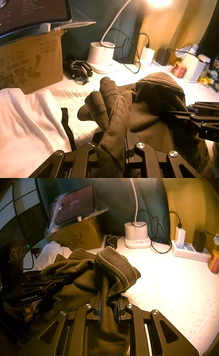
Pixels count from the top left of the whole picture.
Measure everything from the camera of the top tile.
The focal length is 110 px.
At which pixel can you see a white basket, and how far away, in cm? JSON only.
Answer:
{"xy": [193, 68], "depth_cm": 34.9}

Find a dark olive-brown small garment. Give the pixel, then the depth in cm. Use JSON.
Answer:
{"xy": [152, 114], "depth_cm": 14.0}

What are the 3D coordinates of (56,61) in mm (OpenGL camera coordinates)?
(-119, 63, -215)

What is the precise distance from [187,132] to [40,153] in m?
0.208

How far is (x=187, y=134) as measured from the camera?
0.111 meters

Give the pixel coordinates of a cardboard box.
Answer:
[23,64]

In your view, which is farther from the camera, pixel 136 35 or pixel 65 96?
pixel 136 35

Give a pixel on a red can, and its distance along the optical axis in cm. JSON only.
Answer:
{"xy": [178, 70], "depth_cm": 38.4}

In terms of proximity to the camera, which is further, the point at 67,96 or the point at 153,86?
the point at 67,96

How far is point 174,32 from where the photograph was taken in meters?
0.328

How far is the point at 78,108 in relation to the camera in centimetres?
19.9

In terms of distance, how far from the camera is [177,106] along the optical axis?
13.6cm

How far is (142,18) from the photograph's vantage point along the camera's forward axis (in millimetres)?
302

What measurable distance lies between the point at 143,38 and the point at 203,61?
317 mm

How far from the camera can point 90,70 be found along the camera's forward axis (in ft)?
0.845

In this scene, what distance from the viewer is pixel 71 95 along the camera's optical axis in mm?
217

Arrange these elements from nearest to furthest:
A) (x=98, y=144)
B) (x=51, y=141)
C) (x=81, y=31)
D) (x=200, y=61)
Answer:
(x=98, y=144)
(x=51, y=141)
(x=81, y=31)
(x=200, y=61)

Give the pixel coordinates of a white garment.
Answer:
(13, 118)

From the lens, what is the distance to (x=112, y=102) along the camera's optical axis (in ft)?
0.373

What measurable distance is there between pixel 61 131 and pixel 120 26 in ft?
1.102

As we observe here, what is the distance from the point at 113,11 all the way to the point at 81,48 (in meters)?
0.160

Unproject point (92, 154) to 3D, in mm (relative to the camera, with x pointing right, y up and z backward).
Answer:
(-14, -51, -71)
